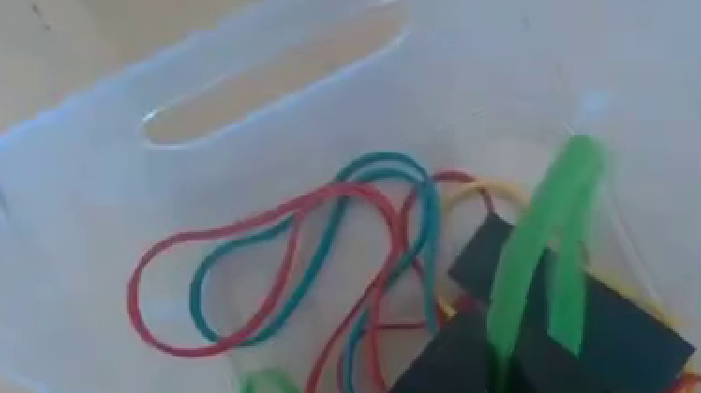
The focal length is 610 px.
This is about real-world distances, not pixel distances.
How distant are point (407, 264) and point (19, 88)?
0.135 meters

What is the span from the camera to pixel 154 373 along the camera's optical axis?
0.598 feet

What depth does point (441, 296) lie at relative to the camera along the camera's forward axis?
0.163 metres

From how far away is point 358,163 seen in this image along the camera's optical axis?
0.176 metres

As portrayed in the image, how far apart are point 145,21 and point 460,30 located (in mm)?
97

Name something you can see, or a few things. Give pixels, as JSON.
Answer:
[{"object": "green rubber band", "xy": [555, 218]}]

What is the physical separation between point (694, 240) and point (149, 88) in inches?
6.49

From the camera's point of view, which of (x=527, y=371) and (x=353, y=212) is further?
(x=353, y=212)

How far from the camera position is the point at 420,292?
16.4 centimetres

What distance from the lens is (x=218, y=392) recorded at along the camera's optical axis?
177 mm

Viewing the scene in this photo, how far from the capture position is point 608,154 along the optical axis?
0.163 m

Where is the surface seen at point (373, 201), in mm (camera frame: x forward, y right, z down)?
(174, 7, 2)

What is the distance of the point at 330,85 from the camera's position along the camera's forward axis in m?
0.184

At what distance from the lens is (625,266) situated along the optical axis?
0.514 ft

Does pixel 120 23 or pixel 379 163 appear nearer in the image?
pixel 379 163

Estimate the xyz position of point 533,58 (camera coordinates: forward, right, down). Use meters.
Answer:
(0.172, 0.052, -0.039)

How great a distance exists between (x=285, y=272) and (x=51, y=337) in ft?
0.248

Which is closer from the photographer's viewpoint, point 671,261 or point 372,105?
point 671,261
